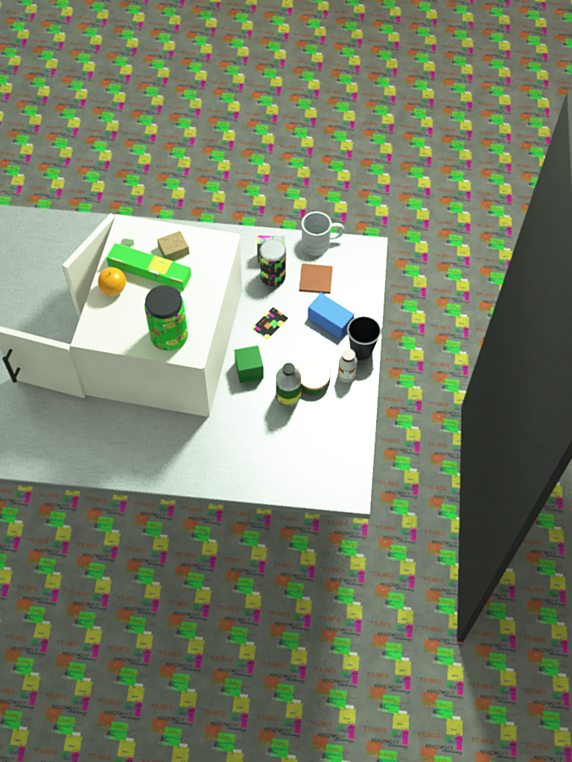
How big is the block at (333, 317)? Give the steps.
Actual span ≈ 11.1 cm
Opposite edges: (311, 303), (347, 326)
Apparent span = √((347 − 311)² + (326 − 303)²) = 43 px
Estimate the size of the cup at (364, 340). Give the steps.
Actual span ≈ 10.8 cm
Opposite edges: (364, 315), (364, 359)
Apparent span = 359 − 315 = 44 px
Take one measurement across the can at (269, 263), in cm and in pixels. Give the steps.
Actual span ≈ 6.3 cm
Opposite edges: (260, 263), (285, 263)
Apparent span = 285 − 260 = 25 px
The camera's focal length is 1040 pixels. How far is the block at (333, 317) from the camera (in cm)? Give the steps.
Distance = focal length × actual span / apparent span = 1040 × 11.1 / 43 = 268.5 cm
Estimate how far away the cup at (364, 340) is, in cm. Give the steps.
Distance = focal length × actual span / apparent span = 1040 × 10.8 / 44 = 255.3 cm
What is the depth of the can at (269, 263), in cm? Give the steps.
Distance = focal length × actual span / apparent span = 1040 × 6.3 / 25 = 262.1 cm
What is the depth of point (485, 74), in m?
4.310
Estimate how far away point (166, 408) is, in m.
2.496
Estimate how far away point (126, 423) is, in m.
2.480
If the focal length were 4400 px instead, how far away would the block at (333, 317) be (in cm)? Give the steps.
Distance = focal length × actual span / apparent span = 4400 × 11.1 / 43 = 1135.8 cm
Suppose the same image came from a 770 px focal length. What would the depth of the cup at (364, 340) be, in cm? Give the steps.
Distance = focal length × actual span / apparent span = 770 × 10.8 / 44 = 189.0 cm
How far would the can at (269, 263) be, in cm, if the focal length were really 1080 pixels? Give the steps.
Distance = focal length × actual span / apparent span = 1080 × 6.3 / 25 = 272.2 cm
